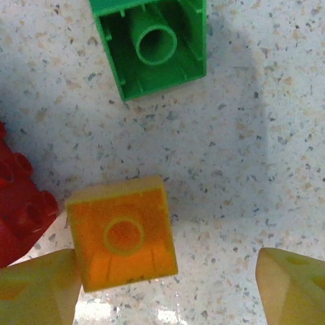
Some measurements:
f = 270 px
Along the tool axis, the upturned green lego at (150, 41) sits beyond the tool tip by 30 millimeters.
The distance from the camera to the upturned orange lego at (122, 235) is 88 millimeters.
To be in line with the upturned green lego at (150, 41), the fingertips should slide 6 millimeters left.
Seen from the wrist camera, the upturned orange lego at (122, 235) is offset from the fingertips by 15 millimeters left.
